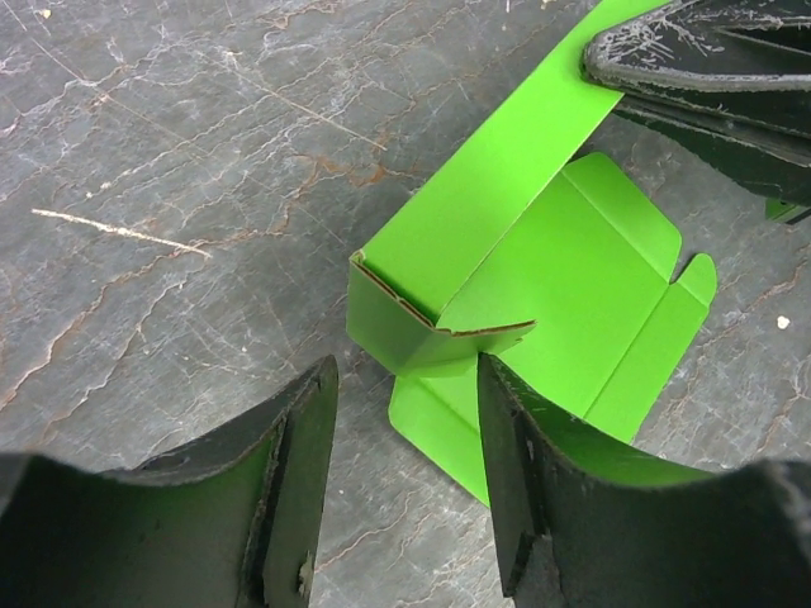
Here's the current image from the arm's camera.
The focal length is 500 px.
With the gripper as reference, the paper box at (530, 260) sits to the right.
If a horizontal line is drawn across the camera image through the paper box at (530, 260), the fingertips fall below it.
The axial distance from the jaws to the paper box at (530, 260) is 3 in.
